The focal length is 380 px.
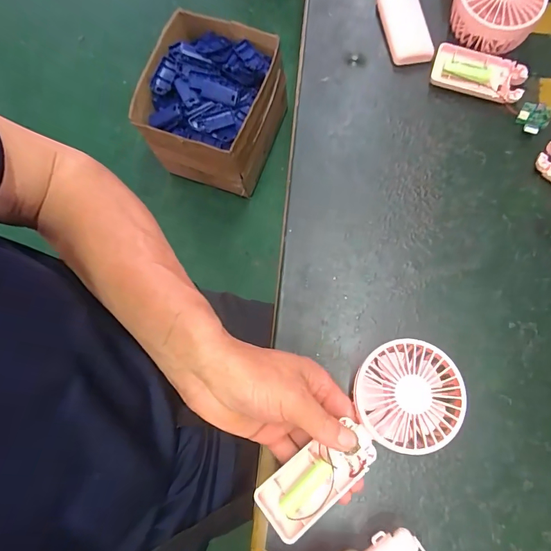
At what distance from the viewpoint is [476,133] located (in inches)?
15.05

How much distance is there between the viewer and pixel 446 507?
298 mm

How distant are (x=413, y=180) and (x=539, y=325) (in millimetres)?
184

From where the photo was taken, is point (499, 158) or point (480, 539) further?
point (499, 158)

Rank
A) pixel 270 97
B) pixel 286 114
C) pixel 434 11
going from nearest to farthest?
pixel 434 11 < pixel 270 97 < pixel 286 114

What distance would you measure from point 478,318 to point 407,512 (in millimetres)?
182

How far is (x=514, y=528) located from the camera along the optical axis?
0.937 ft

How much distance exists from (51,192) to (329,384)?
0.896 ft

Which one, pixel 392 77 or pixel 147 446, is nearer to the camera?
pixel 147 446

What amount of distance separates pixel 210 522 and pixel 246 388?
23.7 centimetres

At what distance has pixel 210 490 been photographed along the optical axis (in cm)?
39.7

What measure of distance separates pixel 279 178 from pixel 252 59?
304mm

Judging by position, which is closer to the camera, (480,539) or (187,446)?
(480,539)

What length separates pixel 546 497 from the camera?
0.290 m

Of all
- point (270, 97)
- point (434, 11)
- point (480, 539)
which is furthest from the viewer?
point (270, 97)

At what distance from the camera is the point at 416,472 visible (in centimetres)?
30.7

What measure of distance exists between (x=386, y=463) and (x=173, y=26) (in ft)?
3.743

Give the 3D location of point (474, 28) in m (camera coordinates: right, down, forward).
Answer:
(0.206, -0.253, 0.386)

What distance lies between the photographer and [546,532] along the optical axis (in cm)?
28.2

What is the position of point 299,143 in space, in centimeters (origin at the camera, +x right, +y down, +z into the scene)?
(2.8, -13.6, 40.4)

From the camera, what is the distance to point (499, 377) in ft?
1.046

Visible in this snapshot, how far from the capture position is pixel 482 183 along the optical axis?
1.209 feet

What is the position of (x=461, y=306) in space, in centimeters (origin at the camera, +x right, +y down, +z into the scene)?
(17.8, 2.9, 34.0)
